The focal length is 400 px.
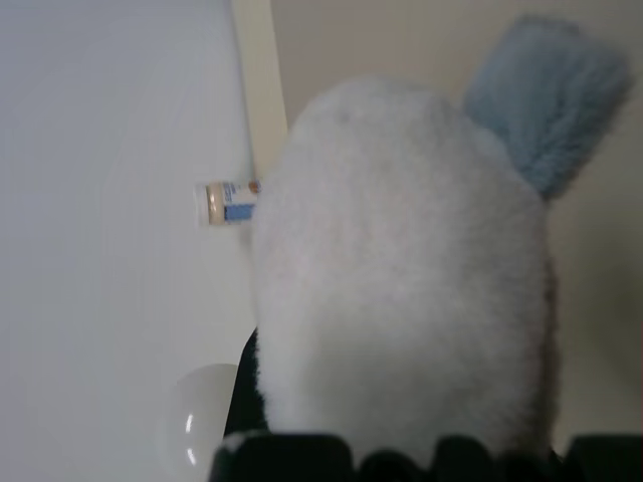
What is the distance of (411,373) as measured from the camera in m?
0.07

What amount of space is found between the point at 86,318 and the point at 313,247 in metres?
0.56

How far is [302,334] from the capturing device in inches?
3.11

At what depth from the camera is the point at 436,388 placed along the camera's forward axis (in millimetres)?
71

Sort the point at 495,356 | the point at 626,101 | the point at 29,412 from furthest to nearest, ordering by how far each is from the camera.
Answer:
the point at 29,412 → the point at 626,101 → the point at 495,356

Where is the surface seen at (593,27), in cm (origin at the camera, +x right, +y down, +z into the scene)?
(9.9, -7.8, 14.1)

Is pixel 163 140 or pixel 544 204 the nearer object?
pixel 544 204

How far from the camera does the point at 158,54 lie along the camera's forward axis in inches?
24.37

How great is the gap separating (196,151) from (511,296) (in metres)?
0.61

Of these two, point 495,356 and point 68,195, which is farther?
point 68,195

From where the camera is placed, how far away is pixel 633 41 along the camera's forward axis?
129mm

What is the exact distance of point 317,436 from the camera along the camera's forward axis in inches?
2.26

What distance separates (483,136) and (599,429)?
0.458 feet

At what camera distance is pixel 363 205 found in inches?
3.19

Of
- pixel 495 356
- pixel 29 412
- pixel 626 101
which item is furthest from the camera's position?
pixel 29 412

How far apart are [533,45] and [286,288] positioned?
8.5cm

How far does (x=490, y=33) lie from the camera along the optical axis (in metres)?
0.18

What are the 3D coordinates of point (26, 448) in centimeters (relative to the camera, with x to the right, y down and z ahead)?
(-38.0, 26.6, 50.4)

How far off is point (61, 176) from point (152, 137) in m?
0.14

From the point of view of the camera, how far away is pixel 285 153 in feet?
0.32

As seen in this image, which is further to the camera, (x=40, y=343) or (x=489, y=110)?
(x=40, y=343)

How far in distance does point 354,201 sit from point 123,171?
0.58 m

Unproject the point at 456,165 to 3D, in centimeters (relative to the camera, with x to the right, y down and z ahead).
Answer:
(2.9, -1.6, 8.3)
